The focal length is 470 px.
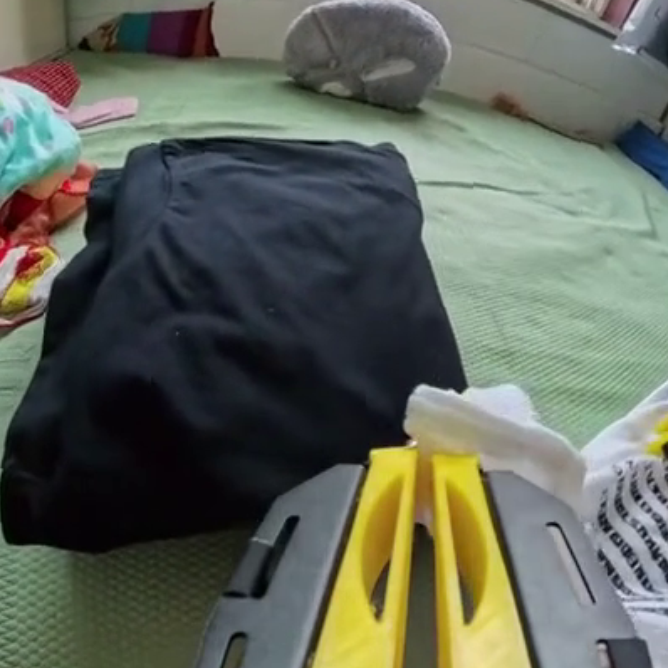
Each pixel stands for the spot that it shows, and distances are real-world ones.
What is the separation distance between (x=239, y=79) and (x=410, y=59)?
0.506 m

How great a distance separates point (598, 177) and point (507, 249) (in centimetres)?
89.1

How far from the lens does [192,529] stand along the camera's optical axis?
255 mm

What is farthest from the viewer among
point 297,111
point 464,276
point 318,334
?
point 297,111

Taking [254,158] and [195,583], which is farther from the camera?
[254,158]

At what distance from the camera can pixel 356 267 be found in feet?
1.338

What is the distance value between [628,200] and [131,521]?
148.6 cm

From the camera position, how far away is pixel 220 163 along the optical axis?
46.2 centimetres

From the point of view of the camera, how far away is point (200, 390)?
0.886 feet

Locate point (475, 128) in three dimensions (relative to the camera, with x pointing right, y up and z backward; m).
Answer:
(0.415, 0.679, -1.447)

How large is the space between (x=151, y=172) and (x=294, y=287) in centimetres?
19.1

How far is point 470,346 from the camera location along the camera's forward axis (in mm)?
538

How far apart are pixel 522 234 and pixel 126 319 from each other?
28.61 inches

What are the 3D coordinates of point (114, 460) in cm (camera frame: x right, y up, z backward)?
(-11.5, -5.8, -22.8)

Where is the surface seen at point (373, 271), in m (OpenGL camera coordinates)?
(0.033, 0.055, -0.417)

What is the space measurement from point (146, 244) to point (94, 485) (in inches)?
6.74

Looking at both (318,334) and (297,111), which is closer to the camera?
(318,334)

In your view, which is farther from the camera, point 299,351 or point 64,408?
point 299,351

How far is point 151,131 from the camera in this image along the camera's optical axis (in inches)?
37.34

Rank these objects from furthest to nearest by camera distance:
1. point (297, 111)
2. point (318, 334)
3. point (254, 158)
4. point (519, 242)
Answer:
point (297, 111) > point (519, 242) > point (254, 158) > point (318, 334)

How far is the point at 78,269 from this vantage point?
0.319 meters

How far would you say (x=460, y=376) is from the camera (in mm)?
405

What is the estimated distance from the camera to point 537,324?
604 mm
